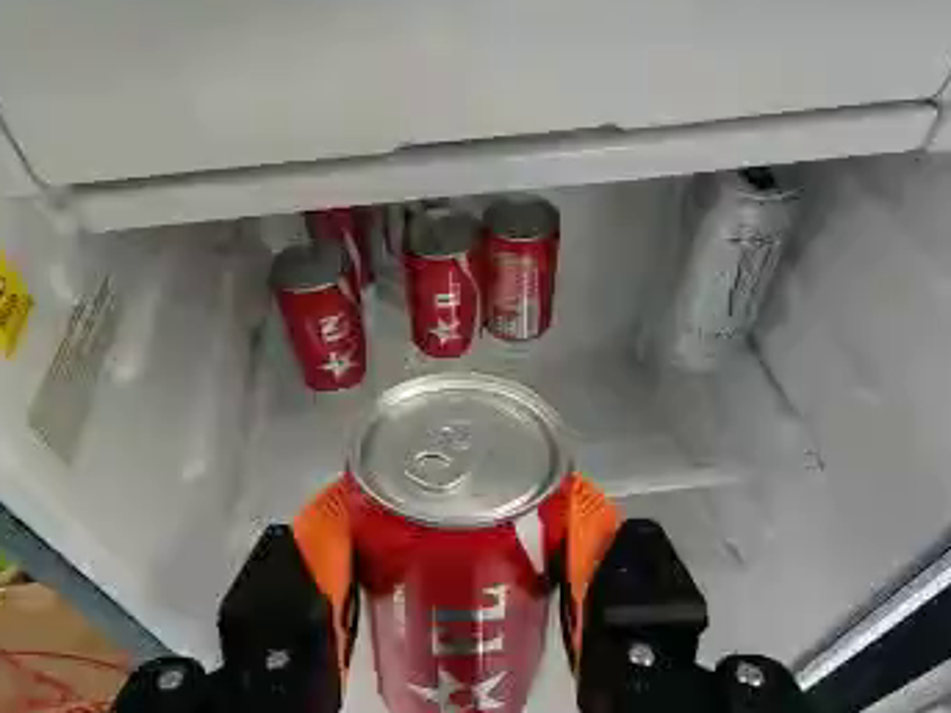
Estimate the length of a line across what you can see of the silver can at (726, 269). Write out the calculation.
Actual size ~ 5.9 cm
Endpoints: (688, 257), (773, 285)
Apparent size = sqrt((773 - 688)**2 + (285 - 257)**2) = 89 px
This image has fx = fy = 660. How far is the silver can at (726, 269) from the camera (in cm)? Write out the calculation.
Depth = focal length * actual size / apparent size = 660 * 5.9 / 89 = 43.8 cm
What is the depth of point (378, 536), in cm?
15.9
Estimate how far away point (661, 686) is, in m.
0.122
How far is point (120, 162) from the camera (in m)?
0.218
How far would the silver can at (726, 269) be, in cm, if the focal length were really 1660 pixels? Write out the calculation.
Depth = focal length * actual size / apparent size = 1660 * 5.9 / 89 = 110.0 cm
